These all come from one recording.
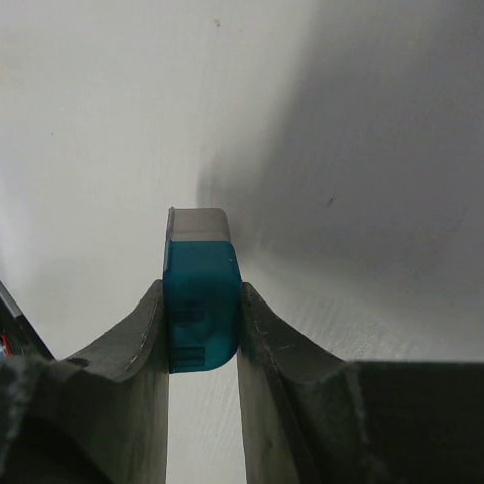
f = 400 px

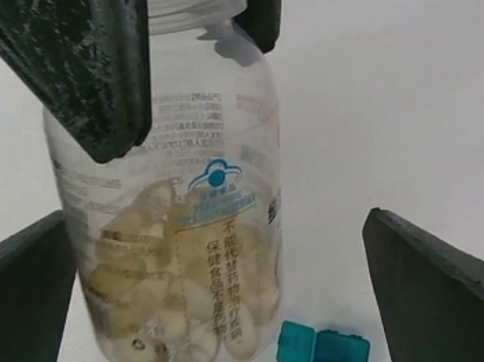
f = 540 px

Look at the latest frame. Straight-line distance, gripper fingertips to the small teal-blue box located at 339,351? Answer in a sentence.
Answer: From the end effector fingertips to the small teal-blue box located at 339,351 it is 275 mm.
